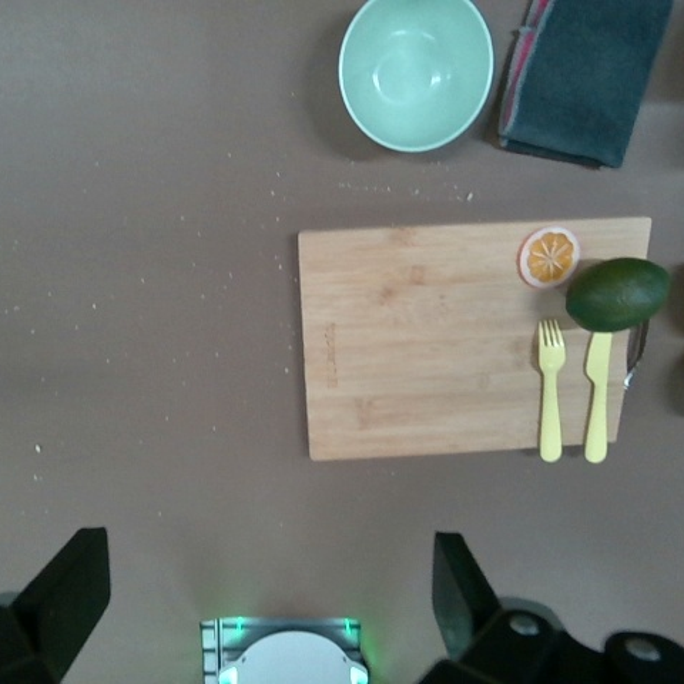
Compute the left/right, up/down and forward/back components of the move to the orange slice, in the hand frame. 0.231 meters to the right, 0.101 meters up and 0.354 meters forward.
